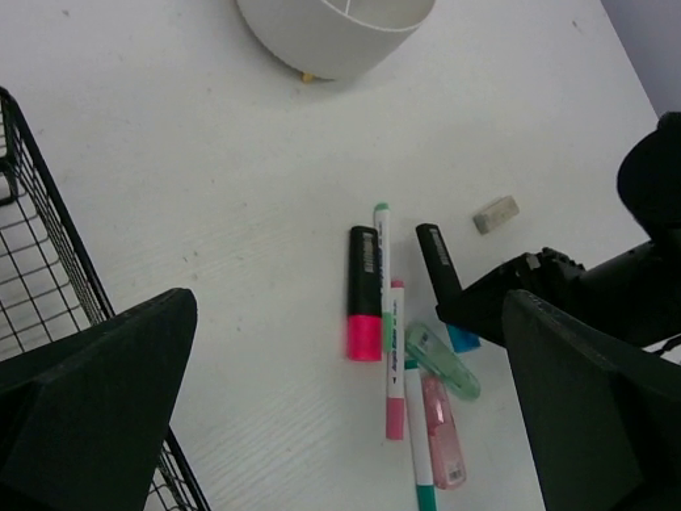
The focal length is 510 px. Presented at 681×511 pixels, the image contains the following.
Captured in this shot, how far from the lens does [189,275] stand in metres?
0.342

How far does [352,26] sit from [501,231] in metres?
0.254

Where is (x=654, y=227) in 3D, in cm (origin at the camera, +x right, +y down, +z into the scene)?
(15.2, -1.3, 23.9)

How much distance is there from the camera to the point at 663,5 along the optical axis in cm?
71.6

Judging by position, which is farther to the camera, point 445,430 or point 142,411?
point 445,430

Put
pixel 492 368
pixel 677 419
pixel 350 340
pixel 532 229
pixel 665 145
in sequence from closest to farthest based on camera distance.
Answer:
pixel 677 419 < pixel 665 145 < pixel 350 340 < pixel 492 368 < pixel 532 229

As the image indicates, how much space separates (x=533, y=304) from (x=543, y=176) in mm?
474

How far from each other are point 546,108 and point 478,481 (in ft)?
1.378

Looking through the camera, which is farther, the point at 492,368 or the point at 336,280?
the point at 492,368

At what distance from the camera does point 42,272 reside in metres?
0.302

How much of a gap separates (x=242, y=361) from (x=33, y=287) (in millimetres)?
130

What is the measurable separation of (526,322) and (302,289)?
0.263 meters

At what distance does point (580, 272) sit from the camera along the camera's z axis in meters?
0.333

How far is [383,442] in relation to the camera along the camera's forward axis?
38.3 centimetres

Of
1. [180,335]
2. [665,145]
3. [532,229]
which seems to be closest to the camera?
[180,335]

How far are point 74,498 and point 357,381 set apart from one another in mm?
300

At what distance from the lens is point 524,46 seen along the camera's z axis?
0.599 metres

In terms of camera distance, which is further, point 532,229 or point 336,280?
point 532,229

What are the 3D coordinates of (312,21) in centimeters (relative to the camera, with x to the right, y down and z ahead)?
(-1.9, -16.0, 34.7)

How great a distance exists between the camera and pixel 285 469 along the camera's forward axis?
1.125 ft

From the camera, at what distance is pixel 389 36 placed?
1.192 feet

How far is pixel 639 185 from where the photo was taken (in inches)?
9.37

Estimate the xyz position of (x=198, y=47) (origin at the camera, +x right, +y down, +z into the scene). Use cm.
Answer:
(-10.6, -15.5, 38.4)
